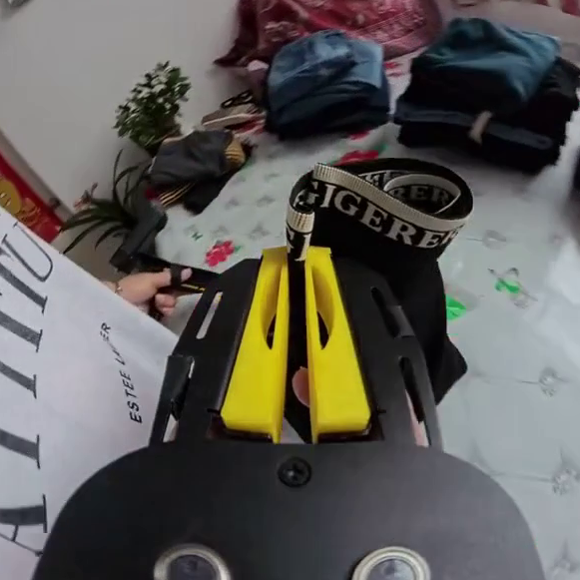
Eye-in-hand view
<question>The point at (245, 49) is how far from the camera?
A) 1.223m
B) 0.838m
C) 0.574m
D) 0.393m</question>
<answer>A</answer>
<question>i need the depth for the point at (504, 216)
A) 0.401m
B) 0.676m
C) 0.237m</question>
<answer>A</answer>
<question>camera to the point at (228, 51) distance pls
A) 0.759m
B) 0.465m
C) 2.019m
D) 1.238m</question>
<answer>D</answer>
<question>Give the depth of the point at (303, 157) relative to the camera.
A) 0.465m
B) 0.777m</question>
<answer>B</answer>
